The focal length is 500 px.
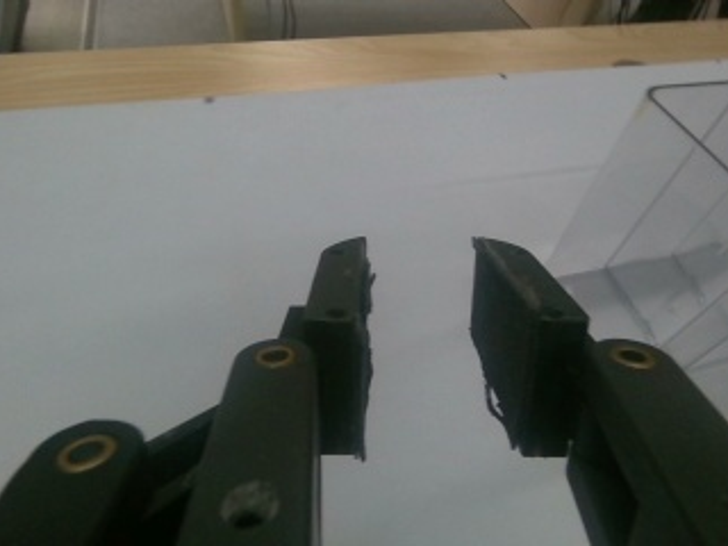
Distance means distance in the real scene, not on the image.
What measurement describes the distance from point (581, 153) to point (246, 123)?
202 mm

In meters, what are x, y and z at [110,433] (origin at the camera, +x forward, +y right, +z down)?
(0.061, -0.031, 0.020)

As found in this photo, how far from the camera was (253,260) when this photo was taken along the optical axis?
226 millimetres

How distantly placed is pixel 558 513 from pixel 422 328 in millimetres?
84

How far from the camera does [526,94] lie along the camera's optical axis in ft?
1.101

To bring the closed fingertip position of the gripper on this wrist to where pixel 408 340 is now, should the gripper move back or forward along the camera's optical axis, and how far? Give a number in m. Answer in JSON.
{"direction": "forward", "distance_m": 0.095}

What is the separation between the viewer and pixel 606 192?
0.589ft

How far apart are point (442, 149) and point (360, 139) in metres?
0.048

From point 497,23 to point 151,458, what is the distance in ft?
7.104

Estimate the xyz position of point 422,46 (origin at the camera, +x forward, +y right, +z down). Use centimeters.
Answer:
(40.6, 4.8, -18.7)

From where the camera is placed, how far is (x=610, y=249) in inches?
7.37

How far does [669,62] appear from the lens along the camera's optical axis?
1.412 ft

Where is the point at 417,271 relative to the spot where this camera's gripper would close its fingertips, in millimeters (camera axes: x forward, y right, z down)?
(119, 13, -3)

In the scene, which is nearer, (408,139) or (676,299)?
(676,299)

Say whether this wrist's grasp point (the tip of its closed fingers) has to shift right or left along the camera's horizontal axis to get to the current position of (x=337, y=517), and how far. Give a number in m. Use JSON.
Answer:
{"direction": "left", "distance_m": 0.020}

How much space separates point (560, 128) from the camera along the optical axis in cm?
31.4

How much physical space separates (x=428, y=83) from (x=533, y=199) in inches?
4.69

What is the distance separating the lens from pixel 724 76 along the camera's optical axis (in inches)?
15.06

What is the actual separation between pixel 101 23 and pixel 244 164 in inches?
71.99

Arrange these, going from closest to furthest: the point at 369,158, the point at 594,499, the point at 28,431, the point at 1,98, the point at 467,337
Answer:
the point at 594,499
the point at 28,431
the point at 467,337
the point at 369,158
the point at 1,98

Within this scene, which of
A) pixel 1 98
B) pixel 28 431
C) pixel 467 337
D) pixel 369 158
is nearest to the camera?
pixel 28 431

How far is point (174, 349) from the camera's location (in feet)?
0.639

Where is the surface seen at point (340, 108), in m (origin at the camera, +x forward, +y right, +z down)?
(0.305, -0.015, -0.102)

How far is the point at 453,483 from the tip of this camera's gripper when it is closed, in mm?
96

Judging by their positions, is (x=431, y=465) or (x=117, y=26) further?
(x=117, y=26)

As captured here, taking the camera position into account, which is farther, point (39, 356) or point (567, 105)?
point (567, 105)

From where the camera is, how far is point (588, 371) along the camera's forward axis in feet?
0.234
